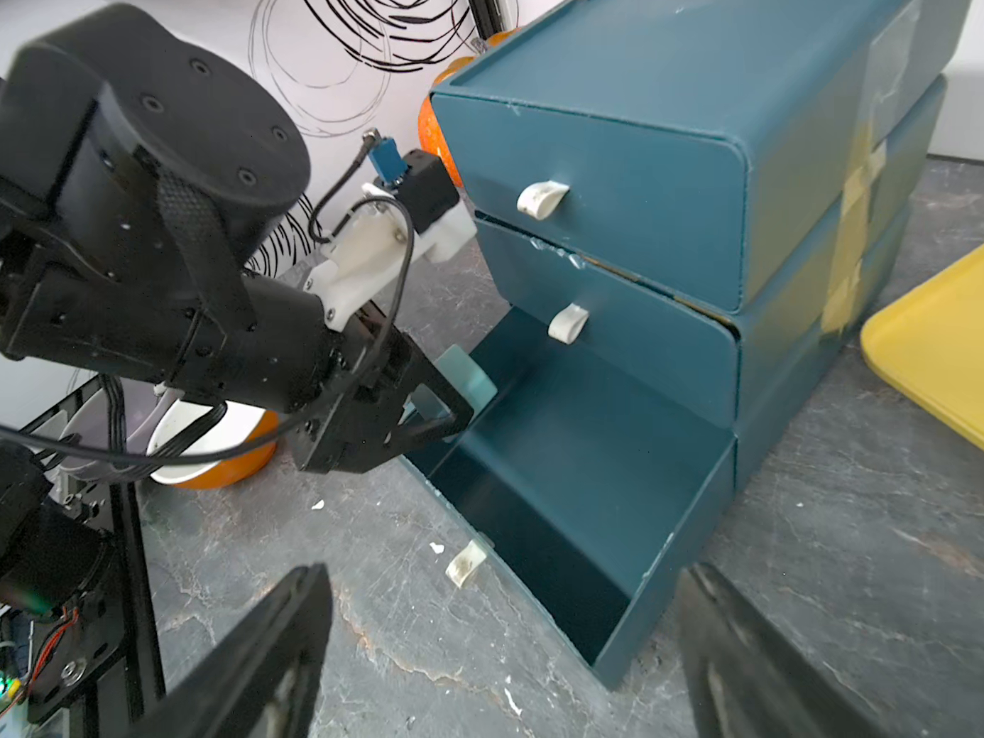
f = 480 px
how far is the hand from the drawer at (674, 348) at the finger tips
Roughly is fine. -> Around 0.16 meters
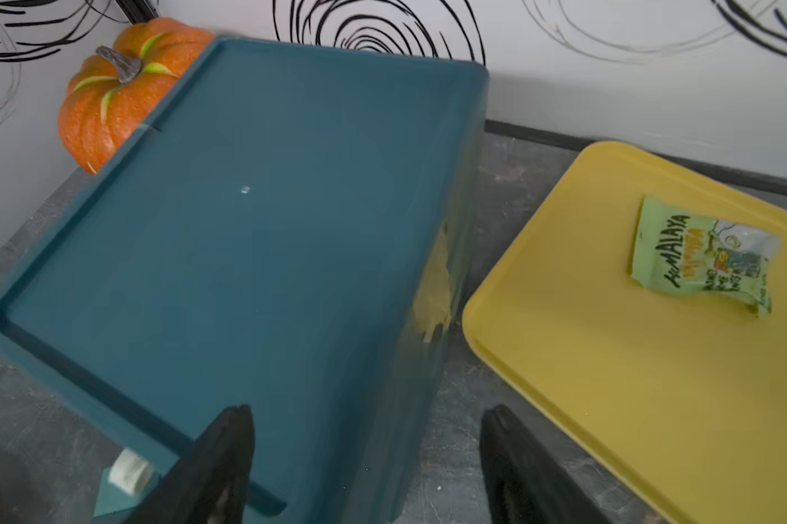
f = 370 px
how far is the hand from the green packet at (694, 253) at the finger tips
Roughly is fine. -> Around 0.37 meters
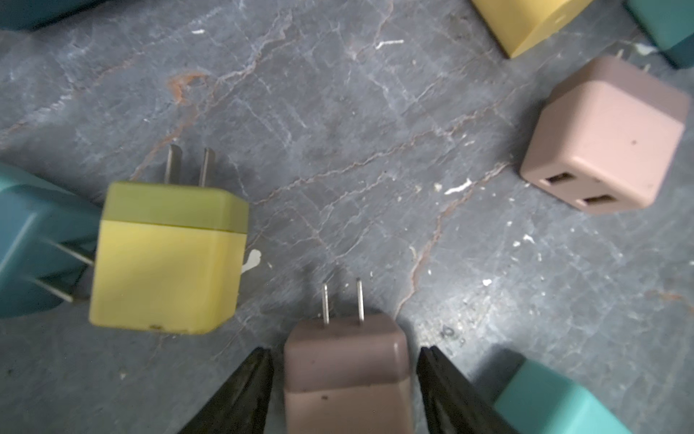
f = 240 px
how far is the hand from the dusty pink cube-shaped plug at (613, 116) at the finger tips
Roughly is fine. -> Around 0.13 meters
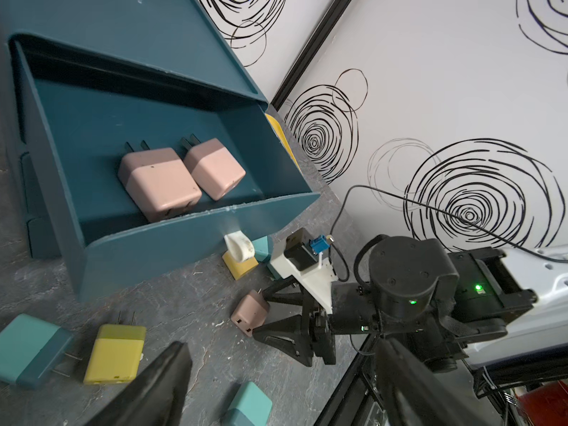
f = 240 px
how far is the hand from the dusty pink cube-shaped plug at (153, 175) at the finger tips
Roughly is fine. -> Around 0.14 meters
